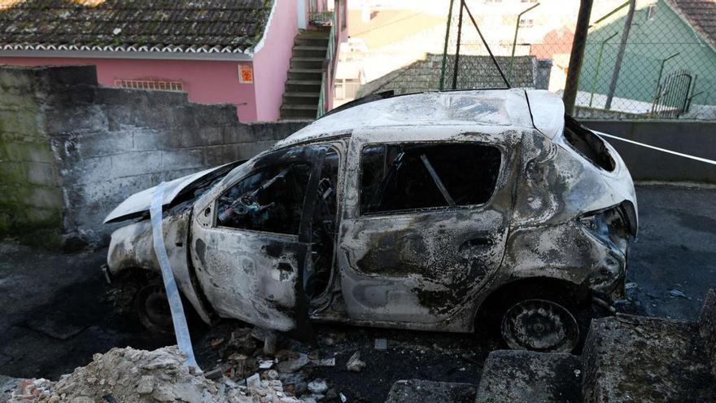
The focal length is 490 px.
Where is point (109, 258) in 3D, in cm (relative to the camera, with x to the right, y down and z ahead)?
(-221, 51, 434)

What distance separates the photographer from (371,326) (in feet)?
12.3

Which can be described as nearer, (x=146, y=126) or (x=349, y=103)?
(x=349, y=103)

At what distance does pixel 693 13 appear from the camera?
1628 centimetres

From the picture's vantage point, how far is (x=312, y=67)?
13.8m

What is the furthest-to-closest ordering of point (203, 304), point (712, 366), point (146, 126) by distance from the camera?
point (146, 126) > point (203, 304) > point (712, 366)

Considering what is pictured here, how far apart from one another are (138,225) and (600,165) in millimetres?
3892

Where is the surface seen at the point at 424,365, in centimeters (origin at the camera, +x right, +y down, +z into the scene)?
(50, 124, 368)

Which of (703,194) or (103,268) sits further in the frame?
(703,194)

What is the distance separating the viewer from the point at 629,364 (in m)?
1.99

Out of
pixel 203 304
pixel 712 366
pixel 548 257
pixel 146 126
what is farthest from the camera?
pixel 146 126

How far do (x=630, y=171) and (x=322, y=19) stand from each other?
11403mm

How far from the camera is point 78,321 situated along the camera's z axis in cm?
460

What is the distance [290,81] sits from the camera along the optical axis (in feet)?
43.2

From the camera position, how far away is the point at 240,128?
262 inches

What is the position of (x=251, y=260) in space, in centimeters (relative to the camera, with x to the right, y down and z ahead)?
(-81, 45, 369)

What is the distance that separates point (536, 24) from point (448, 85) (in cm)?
1396

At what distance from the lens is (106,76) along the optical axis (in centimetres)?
1089

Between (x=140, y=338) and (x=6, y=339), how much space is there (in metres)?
1.20

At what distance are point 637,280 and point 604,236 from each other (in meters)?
1.69

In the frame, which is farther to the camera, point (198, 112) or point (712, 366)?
point (198, 112)

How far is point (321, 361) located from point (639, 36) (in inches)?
748

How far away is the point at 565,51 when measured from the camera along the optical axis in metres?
20.6
